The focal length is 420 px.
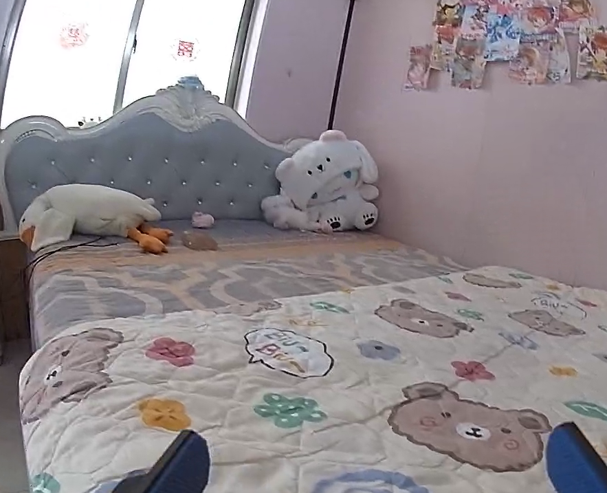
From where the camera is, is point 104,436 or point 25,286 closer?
point 104,436

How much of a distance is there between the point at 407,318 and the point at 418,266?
81.2cm

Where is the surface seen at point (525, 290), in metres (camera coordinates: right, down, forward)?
(0.830, 0.148, 1.430)

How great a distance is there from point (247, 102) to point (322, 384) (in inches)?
87.45

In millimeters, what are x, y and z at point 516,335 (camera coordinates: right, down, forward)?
(517, 208, 920)

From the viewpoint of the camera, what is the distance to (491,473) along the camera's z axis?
15.79 inches

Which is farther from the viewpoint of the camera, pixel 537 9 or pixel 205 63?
pixel 205 63

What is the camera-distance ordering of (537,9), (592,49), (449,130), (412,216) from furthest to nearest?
(412,216)
(449,130)
(537,9)
(592,49)

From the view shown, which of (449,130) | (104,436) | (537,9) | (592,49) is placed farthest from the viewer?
(449,130)

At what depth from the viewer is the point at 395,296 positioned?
1.17 m

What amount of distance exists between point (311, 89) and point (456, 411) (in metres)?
2.54

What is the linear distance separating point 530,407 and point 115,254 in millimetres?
1364

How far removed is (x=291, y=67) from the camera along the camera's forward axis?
2.60 m

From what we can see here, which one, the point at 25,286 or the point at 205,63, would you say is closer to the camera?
the point at 25,286

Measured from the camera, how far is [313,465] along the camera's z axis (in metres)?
0.41

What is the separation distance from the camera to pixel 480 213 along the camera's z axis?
1.97 m

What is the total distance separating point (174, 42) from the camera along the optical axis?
2.28m

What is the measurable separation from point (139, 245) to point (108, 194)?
391mm

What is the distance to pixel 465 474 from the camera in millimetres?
400

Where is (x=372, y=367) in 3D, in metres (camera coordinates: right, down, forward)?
(0.115, 0.203, 0.683)

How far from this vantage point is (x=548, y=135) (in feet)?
5.43

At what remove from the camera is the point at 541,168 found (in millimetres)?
1695

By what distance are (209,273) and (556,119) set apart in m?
1.60
